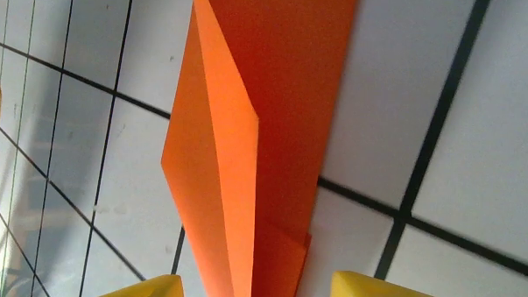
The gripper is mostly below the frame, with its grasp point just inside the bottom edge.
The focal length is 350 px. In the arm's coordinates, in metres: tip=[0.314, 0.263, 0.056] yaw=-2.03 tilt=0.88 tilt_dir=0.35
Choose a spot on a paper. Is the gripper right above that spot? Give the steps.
Paper: pixel (265, 125)
Spot straight below the gripper: (334, 265)
Error right in the picture ≈ -0.026 m
Error up in the picture ≈ 0.054 m
Picture right, in the arm's axes = (cos(yaw), sin(yaw)) = (cos(-2.03), sin(-2.03)) = (-0.443, -0.896)
Picture up, in the arm's axes = (-sin(yaw), cos(yaw)) = (0.896, -0.443)
Move = error right · picture right + error up · picture up = -0.026 · (-0.443, -0.896) + 0.054 · (0.896, -0.443) = (0.060, -0.001) m
Target = tip + move = (0.314, 0.263) + (0.060, -0.001) = (0.374, 0.262) m
Length of the move = √(0.060² + (-0.001)²) = 0.060 m
Lined up (within 0.02 m)? 0.060 ≥ 0.02, so no
